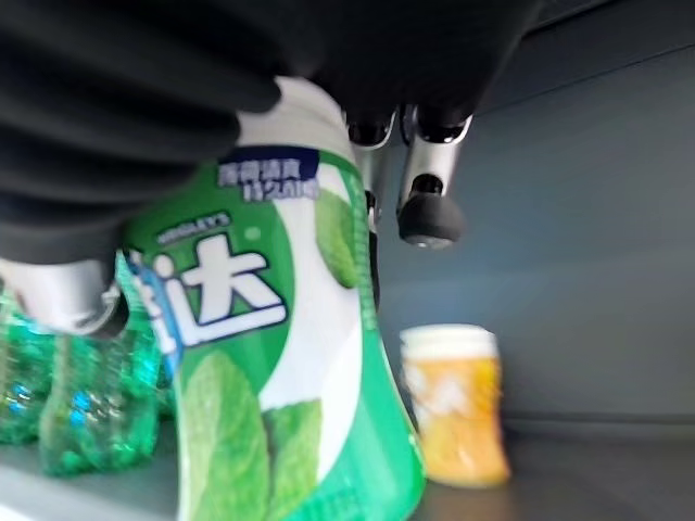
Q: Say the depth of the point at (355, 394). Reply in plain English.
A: 2.5 in from the camera.
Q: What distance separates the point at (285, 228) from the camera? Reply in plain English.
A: Somewhere near 2.5 in.
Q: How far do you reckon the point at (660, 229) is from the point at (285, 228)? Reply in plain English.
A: 12.7 in
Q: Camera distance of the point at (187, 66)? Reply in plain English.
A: About 1.9 in from the camera.
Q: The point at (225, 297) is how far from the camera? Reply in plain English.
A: About 2.5 in.
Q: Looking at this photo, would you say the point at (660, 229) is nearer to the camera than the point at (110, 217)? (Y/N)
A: N.
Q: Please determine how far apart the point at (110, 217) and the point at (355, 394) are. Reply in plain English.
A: Looks like 2.2 in.
